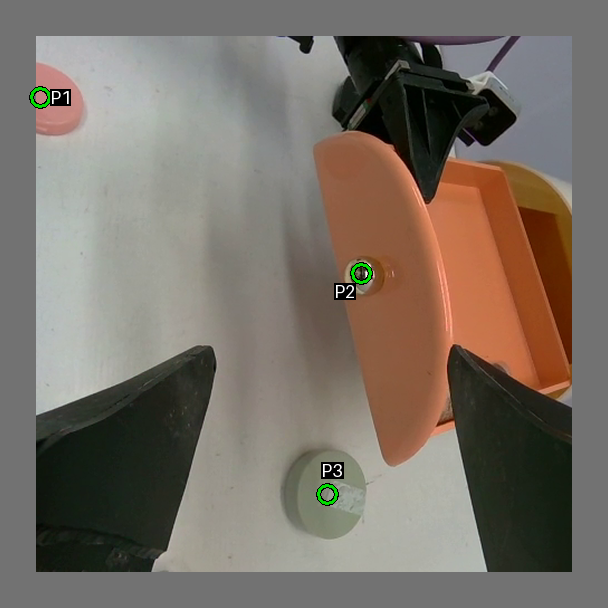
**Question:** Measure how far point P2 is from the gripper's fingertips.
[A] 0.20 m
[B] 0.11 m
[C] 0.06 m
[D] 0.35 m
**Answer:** B

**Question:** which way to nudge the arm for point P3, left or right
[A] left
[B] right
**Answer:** A

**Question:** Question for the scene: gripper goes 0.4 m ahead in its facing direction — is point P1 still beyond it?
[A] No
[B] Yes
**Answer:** A

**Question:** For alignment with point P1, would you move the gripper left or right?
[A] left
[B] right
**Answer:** A

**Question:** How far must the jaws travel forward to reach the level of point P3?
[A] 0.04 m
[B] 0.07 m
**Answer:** A

